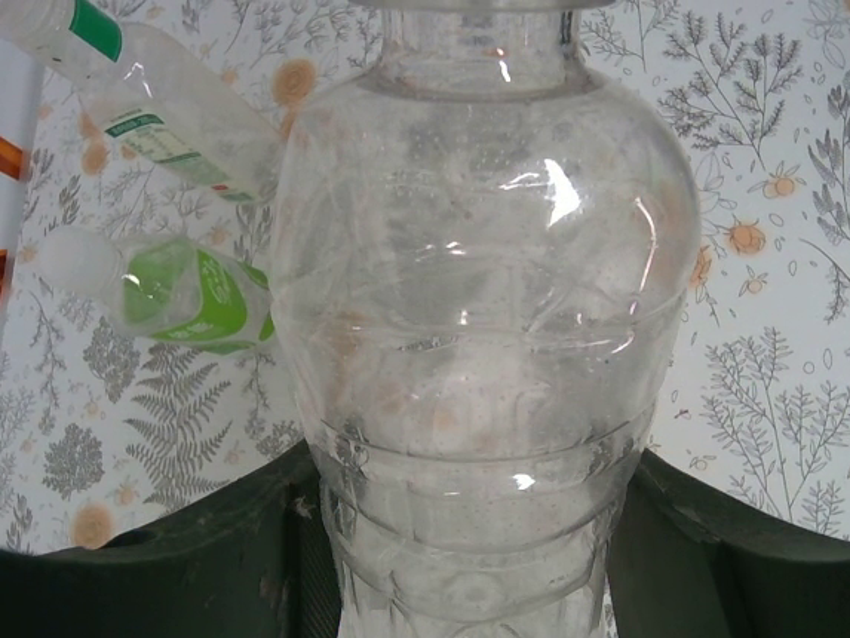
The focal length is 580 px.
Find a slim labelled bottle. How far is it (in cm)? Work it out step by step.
Location: (150, 95)
Edges: (107, 133), (180, 46)
Apparent size = sqrt((180 - 107)^2 + (133 - 46)^2) = 114 px
Actual size ≈ 7.0 cm
Depth = focal length * actual size / apparent size = 580 * 7.0 / 114 = 35.6 cm
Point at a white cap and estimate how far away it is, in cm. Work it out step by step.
Location: (80, 260)
Edges: (72, 290), (87, 231)
Apparent size = sqrt((87 - 72)^2 + (290 - 231)^2) = 61 px
Actual size ≈ 3.0 cm
Depth = focal length * actual size / apparent size = 580 * 3.0 / 61 = 28.5 cm
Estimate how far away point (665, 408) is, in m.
0.348
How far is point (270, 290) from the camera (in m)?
0.410
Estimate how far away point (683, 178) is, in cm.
36.6
